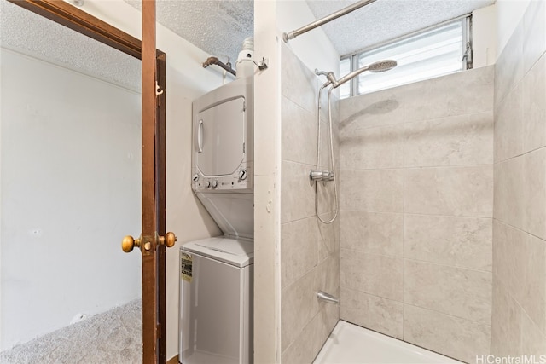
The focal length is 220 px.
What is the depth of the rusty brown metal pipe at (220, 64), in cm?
169.2
